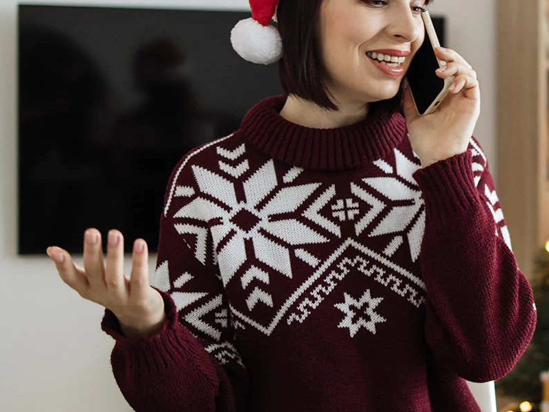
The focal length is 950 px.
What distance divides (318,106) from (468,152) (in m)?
0.22

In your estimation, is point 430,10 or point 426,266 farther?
point 430,10

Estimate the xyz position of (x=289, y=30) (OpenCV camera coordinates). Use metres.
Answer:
(0.02, -0.24, 1.31)

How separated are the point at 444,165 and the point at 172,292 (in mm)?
408

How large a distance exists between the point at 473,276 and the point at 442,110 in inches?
9.4

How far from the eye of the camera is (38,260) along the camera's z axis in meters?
3.01

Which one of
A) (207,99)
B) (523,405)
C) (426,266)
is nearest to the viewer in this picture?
(426,266)

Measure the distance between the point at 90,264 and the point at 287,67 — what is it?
52cm

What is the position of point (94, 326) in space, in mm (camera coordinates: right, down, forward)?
(-551, 373, 3046)

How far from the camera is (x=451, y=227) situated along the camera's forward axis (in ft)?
3.74

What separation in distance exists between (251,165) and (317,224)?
5.0 inches

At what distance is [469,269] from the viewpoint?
114 cm

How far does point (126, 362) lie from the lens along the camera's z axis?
3.43 feet

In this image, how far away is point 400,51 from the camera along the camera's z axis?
48.5 inches

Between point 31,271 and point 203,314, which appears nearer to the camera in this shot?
point 203,314

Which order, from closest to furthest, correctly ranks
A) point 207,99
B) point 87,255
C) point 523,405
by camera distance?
point 87,255, point 523,405, point 207,99

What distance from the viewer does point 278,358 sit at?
1274 millimetres

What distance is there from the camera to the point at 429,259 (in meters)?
1.17

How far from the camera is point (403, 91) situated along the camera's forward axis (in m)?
1.32

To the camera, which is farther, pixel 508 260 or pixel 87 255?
pixel 508 260

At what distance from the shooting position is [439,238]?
1149 mm

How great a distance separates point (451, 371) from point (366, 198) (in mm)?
260

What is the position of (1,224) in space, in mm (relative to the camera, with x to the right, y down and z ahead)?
(-818, 55, 3008)
